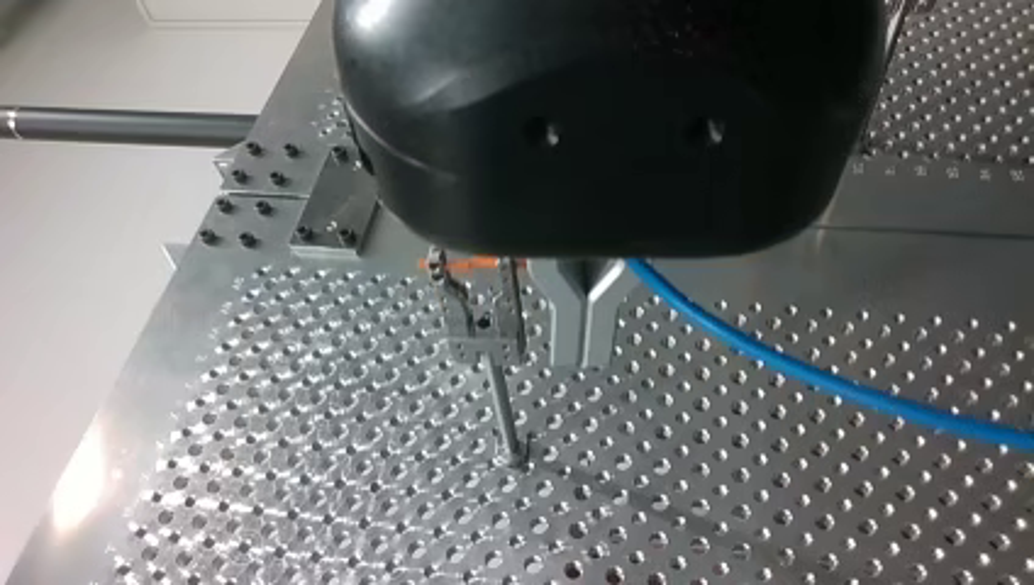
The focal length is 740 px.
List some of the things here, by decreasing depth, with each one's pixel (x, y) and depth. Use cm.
dark metal tube: [201, 130]; 64.4 cm
metal bracket plate: [337, 218]; 51.6 cm
dark metal tube: [498, 383]; 34.2 cm
metal bracket plate: [493, 327]; 30.3 cm

